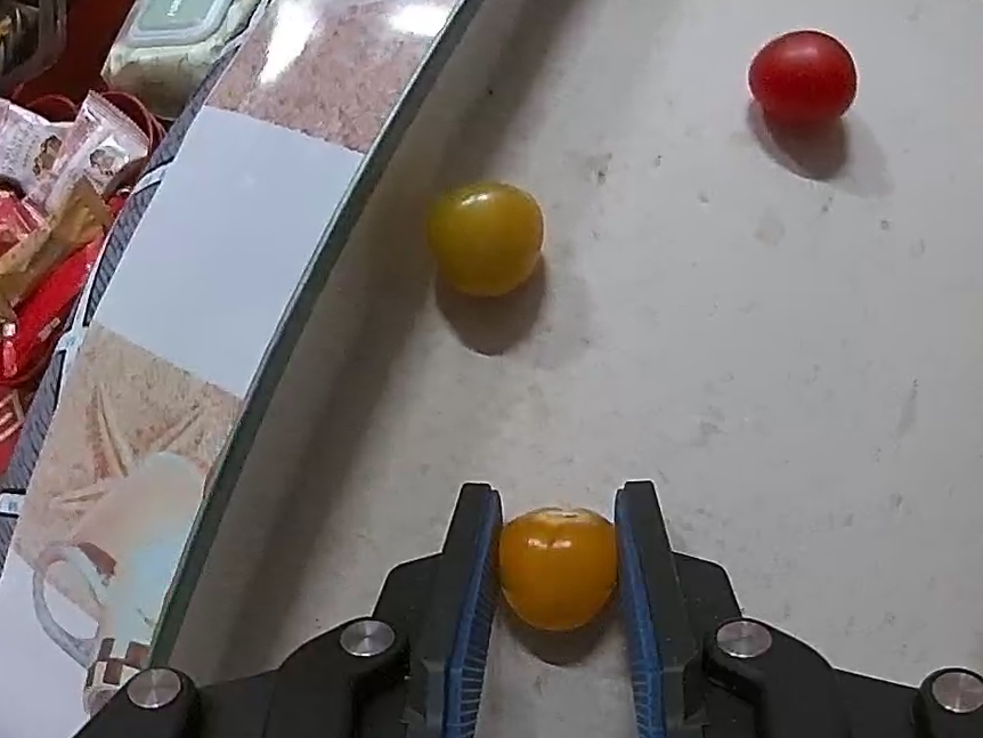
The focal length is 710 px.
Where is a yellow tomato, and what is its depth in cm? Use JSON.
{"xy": [486, 237], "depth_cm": 12.6}
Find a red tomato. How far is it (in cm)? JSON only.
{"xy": [802, 78], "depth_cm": 13.7}
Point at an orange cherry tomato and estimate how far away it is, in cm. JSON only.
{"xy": [558, 565], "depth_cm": 11.0}
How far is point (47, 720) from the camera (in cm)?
11.7
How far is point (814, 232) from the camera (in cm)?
14.6
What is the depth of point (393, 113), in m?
0.115
